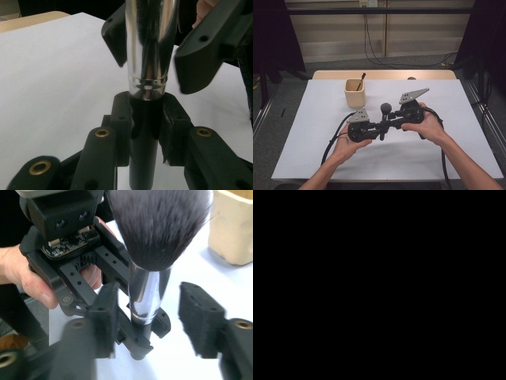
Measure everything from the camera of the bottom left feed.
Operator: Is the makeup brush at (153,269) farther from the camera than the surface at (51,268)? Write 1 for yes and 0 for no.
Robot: 0
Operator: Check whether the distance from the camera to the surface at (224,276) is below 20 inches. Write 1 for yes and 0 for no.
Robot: 1
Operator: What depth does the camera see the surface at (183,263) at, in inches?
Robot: The surface at (183,263) sits about 11.9 inches away.
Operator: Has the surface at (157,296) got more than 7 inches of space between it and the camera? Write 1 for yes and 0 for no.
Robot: 0
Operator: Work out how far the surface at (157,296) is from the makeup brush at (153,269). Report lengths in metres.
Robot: Around 0.023 metres.
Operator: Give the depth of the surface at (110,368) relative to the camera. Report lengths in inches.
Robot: The camera is 8.8 inches from the surface at (110,368).
